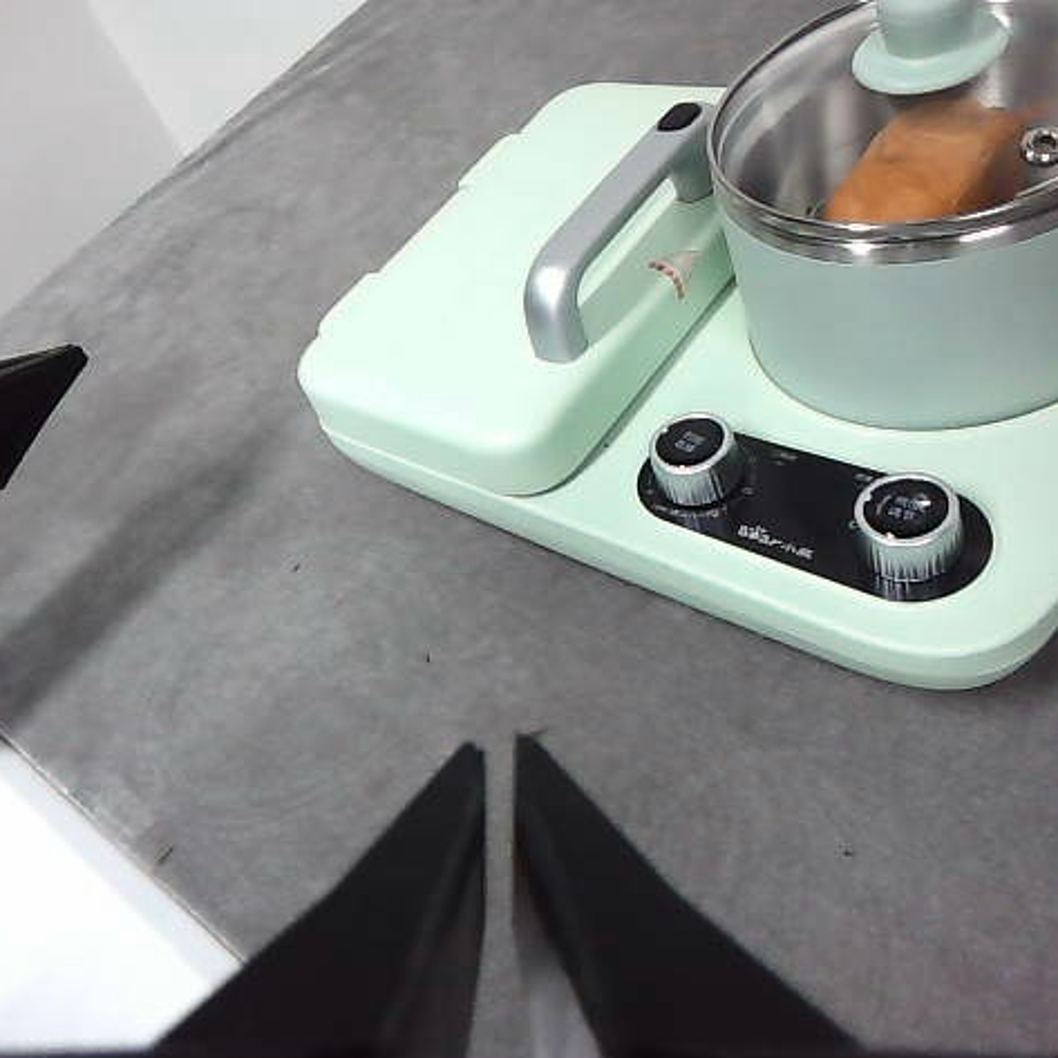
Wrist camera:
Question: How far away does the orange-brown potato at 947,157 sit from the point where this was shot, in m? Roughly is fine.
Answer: Its depth is about 0.35 m.

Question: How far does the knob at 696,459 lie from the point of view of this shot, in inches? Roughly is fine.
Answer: It's about 15 in away.

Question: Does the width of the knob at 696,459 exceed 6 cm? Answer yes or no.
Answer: No.

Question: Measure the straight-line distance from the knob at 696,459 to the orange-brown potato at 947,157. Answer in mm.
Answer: Somewhere around 133 mm.

